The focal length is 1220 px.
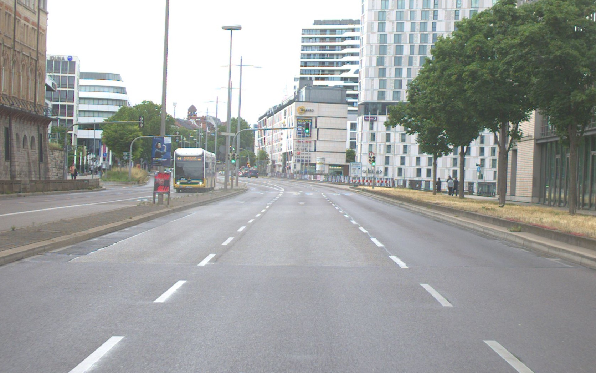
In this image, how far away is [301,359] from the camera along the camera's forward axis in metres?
10.1

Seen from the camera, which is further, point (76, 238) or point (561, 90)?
point (561, 90)

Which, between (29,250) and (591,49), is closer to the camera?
(29,250)

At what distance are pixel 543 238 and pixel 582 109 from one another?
16928 mm

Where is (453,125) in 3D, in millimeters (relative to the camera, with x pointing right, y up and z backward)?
(9653, 3788, -75902)

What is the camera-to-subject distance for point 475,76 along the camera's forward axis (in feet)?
189

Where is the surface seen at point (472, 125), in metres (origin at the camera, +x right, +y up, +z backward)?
(10.33, 3.61, -72.27)

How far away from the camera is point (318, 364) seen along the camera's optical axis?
9830mm

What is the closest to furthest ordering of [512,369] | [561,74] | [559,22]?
1. [512,369]
2. [559,22]
3. [561,74]

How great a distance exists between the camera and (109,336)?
11.4 meters

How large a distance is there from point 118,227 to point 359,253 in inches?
344

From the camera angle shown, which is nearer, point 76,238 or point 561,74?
point 76,238

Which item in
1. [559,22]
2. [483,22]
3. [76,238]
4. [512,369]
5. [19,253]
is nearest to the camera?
[512,369]

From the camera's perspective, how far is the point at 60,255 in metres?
21.9

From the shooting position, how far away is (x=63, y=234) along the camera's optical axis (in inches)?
1020

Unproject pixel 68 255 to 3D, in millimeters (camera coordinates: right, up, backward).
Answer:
(-4123, -1224, -21943)

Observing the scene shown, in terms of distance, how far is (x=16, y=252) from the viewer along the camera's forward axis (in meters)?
20.7

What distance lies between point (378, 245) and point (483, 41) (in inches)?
1202

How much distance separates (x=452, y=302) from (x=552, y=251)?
10959 millimetres

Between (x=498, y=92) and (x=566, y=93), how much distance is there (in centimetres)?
1361

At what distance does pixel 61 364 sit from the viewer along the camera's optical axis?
9.64m

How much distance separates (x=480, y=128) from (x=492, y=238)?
1699 inches

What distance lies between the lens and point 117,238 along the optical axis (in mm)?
27303
